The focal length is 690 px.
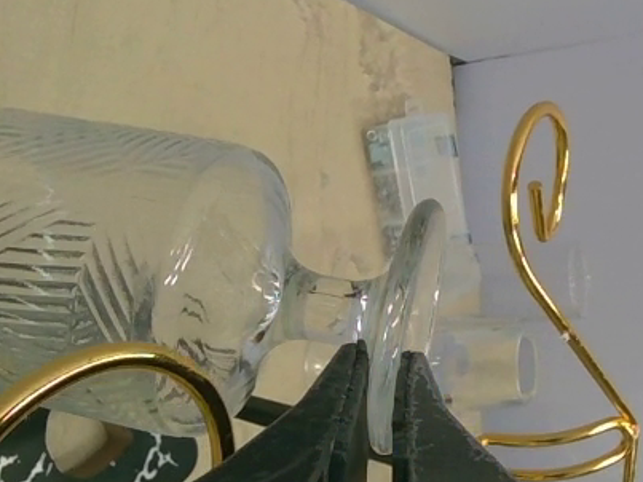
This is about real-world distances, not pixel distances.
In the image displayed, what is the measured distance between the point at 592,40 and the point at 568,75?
0.05m

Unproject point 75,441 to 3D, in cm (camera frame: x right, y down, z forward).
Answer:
(-12.7, 10.5, 37.9)

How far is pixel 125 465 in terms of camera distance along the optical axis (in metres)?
0.39

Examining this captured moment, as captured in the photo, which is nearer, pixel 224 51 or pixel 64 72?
pixel 64 72

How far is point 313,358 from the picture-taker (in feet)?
1.89

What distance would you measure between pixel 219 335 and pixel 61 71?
314 mm

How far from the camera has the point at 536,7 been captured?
2.415 ft

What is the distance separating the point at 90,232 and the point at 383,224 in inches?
23.08

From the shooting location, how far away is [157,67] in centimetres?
46.4

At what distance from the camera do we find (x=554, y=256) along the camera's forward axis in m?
0.90

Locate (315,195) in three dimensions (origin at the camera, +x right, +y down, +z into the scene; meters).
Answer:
(-0.003, -0.040, 0.607)

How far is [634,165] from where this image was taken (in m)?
0.85

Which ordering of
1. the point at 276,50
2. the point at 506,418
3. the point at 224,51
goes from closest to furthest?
the point at 224,51 < the point at 276,50 < the point at 506,418

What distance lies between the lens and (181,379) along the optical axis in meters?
0.13

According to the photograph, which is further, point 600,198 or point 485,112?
point 485,112

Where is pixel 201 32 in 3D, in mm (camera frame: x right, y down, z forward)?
(-82, -147, 502)

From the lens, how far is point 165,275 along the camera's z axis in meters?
0.13

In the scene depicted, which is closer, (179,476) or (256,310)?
(256,310)

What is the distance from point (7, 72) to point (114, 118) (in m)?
0.07

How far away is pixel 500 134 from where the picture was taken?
0.94 m

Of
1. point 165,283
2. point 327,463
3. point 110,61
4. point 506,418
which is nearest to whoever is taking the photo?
point 327,463

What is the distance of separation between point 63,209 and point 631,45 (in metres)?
0.88
